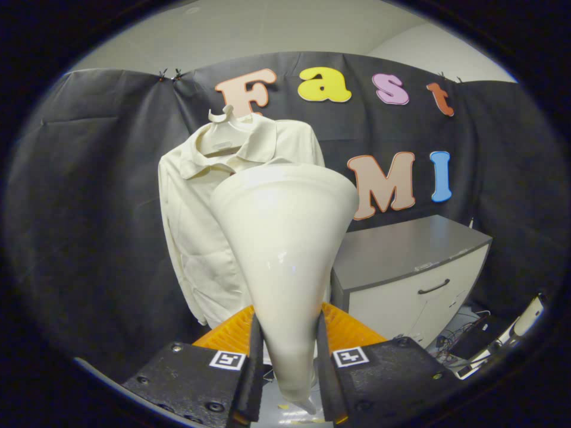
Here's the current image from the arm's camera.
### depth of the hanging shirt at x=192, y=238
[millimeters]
410 millimeters or so.

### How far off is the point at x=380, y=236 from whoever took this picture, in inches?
About 22.2 inches from the camera.

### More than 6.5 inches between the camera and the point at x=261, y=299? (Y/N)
N

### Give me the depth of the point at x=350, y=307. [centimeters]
The point at x=350, y=307 sits about 36.8 centimeters away.

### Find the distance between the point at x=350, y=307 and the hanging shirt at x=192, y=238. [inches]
Just about 16.0 inches.

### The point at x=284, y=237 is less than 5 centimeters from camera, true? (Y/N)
N

